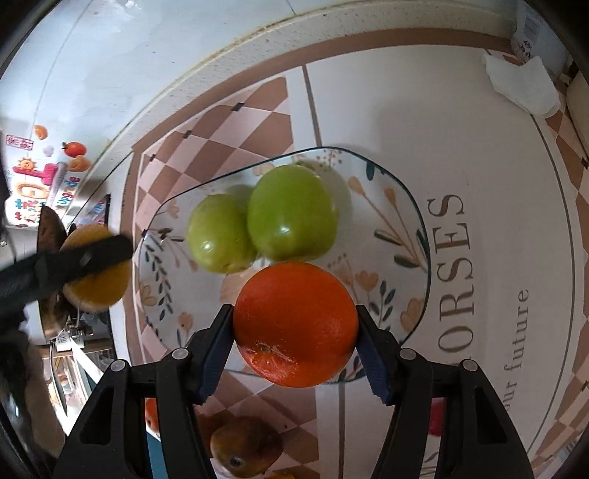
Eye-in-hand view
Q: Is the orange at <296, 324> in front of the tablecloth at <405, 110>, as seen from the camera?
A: yes
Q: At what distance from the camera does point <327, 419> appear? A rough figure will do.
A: roughly 15 cm
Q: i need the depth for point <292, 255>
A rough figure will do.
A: roughly 12 cm
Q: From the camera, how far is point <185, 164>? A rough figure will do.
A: roughly 24 cm
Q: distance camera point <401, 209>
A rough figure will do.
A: roughly 12 cm
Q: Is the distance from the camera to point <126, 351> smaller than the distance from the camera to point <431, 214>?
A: no
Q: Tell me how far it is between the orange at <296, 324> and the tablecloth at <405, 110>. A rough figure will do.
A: roughly 18 cm
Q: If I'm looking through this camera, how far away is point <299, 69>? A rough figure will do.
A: roughly 19 cm
